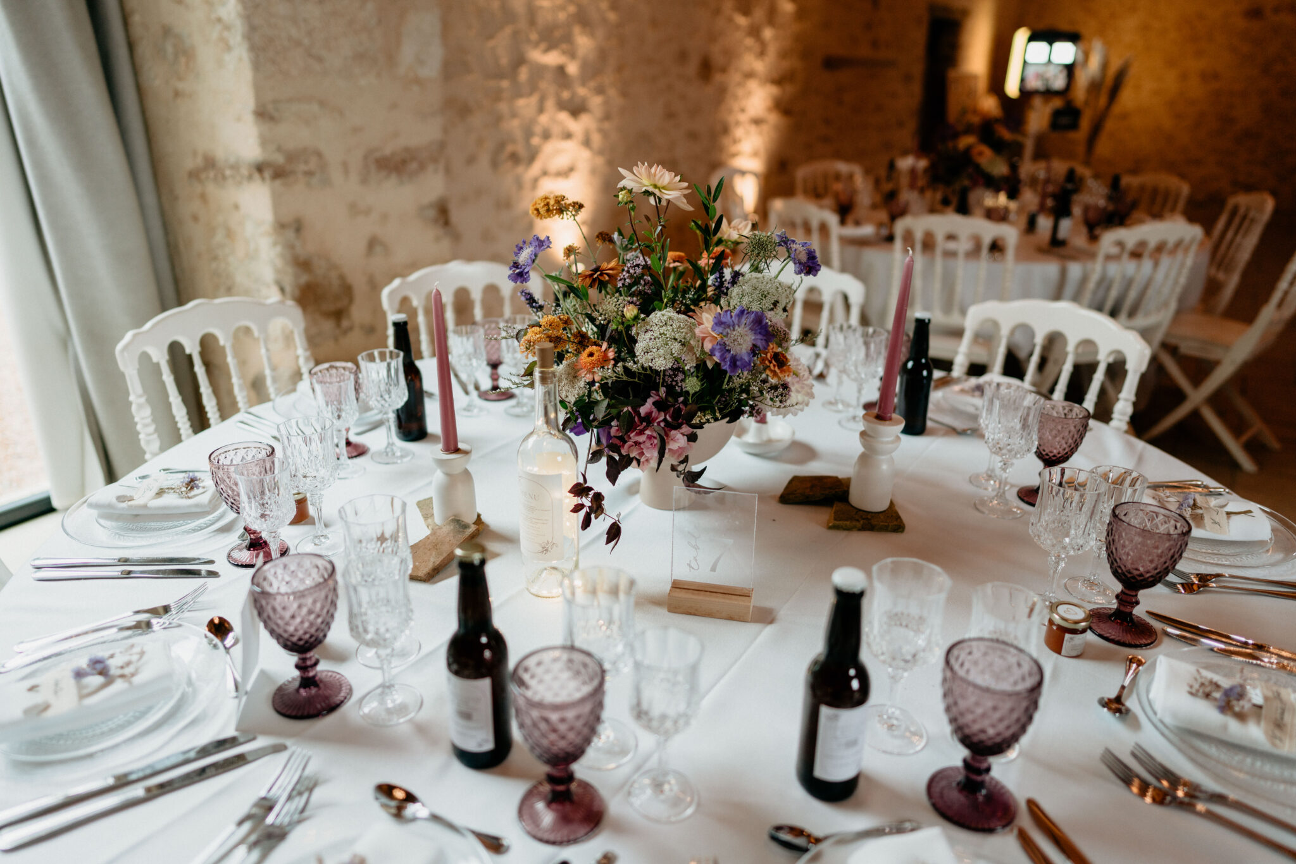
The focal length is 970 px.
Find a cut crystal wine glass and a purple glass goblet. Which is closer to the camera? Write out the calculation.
Cut crystal wine glass: pixel (607, 642), depth ≈ 84.5 cm
Purple glass goblet: pixel (559, 740), depth ≈ 74.3 cm
Comparison: 74.3 < 84.5
Closer: purple glass goblet
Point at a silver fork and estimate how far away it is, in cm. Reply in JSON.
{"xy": [138, 613], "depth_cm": 101.9}
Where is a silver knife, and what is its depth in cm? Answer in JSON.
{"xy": [122, 574], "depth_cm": 110.0}
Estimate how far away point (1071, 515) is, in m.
1.068
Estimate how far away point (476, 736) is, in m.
0.823
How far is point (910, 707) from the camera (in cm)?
91.7
